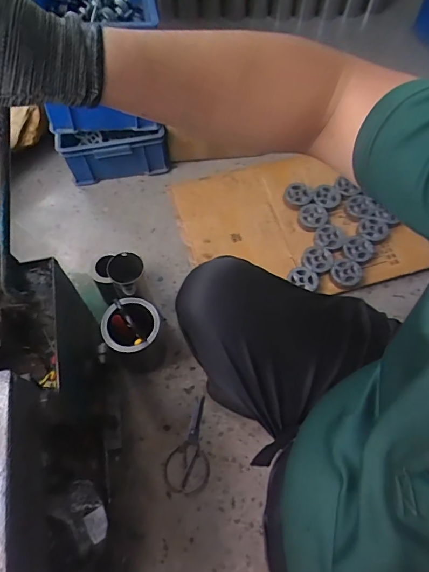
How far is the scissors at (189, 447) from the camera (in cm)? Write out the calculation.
Edge pixels: (198, 398), (198, 492)
Physical size parallel to the image plane ~ 20.6 cm
Size in the image = 492 - 398 = 94 px
Focal length ~ 410 px
Depth = focal length * physical size / size in the image = 410 * 20.6 / 94 = 89.9 cm
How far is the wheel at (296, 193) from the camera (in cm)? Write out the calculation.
Edge pixels: (283, 195), (313, 195)
Physical size parallel to the image plane ~ 8.5 cm
Size in the image = 313 - 283 = 30 px
Depth = focal length * physical size / size in the image = 410 * 8.5 / 30 = 116.2 cm
